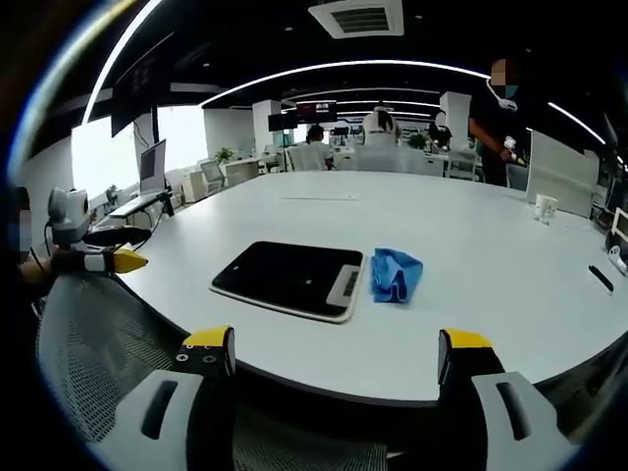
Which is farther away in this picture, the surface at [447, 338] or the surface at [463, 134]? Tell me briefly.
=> Farther: the surface at [463, 134]
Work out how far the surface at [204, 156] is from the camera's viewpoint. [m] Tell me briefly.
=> Roughly 4.74 m.
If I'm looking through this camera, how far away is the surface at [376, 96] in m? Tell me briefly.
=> Around 5.14 m.
